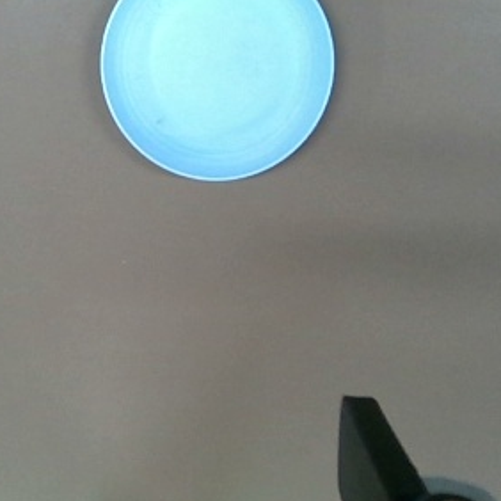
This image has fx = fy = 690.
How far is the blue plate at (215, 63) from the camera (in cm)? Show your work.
Actual size ≈ 19.9 cm
Edges: (102, 63), (333, 63)
Size in pixels = 333 - 102 = 231 px
Distance = focal length · actual size / size in pixels = 690 · 19.9 / 231 = 59.4 cm
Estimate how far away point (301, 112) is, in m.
0.600
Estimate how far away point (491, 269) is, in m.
0.637
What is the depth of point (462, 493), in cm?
68.5
